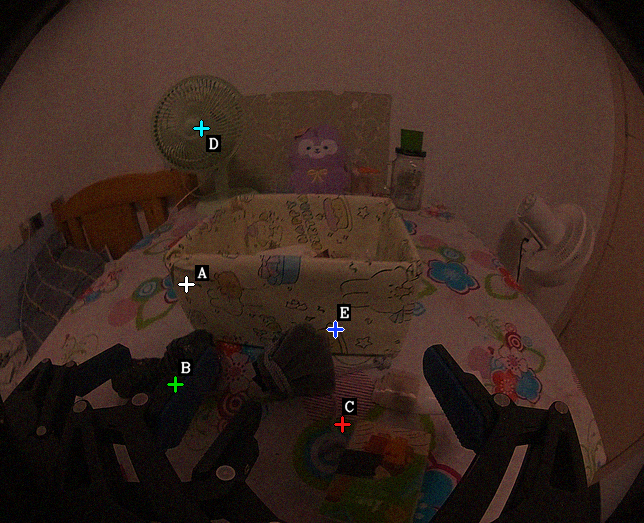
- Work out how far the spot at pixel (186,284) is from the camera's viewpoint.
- ~177 mm
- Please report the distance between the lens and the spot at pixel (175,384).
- ~75 mm
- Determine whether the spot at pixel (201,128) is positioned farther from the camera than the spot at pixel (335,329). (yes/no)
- yes
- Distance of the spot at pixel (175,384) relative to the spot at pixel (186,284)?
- ~119 mm
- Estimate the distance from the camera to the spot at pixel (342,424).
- ~161 mm
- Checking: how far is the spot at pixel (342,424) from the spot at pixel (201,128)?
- ~517 mm
